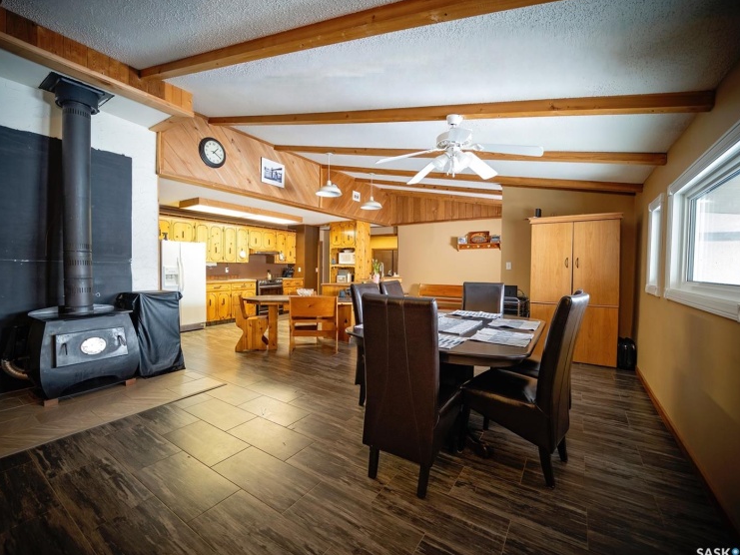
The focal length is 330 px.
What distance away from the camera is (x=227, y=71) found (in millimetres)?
2691

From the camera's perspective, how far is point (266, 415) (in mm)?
2589

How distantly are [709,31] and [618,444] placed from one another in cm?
245

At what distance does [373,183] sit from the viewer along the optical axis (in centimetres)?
694

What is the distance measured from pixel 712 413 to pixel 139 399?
4.09m

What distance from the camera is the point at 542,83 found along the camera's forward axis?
2.36 meters

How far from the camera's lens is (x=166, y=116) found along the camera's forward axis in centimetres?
323

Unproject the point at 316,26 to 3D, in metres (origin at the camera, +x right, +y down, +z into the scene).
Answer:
(-0.34, -1.56, 2.00)

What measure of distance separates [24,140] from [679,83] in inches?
200

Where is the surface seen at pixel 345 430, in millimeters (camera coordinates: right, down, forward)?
(-194, 1135, 2405)

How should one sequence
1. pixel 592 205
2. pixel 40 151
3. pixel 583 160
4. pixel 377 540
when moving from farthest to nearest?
pixel 592 205 > pixel 583 160 > pixel 40 151 > pixel 377 540

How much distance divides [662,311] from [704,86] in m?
1.88

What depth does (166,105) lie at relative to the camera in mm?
2953

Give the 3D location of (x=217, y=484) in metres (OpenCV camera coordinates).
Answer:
(-0.85, 1.14, 1.76)

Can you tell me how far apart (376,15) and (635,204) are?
14.6 ft

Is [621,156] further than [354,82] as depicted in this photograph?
Yes

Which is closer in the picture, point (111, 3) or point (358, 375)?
point (111, 3)

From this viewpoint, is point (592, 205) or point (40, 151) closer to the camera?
point (40, 151)

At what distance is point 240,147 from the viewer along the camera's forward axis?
14.2 feet

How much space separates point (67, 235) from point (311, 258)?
6.52 m

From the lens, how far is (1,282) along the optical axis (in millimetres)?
2684

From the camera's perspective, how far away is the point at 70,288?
2737 millimetres

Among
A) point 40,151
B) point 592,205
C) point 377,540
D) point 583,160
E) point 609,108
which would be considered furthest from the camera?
point 592,205
